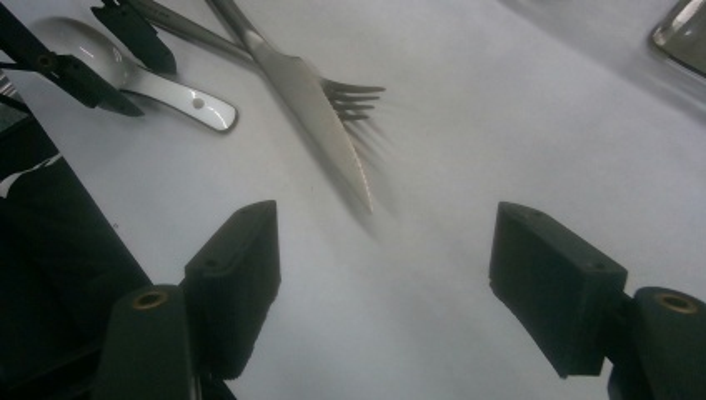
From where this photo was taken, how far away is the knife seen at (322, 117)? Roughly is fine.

18 cm

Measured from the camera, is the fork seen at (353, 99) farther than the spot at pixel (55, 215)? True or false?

False

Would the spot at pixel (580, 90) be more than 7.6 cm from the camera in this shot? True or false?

True

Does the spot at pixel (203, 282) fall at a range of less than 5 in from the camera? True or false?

True

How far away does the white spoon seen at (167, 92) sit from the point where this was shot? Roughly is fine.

20 cm

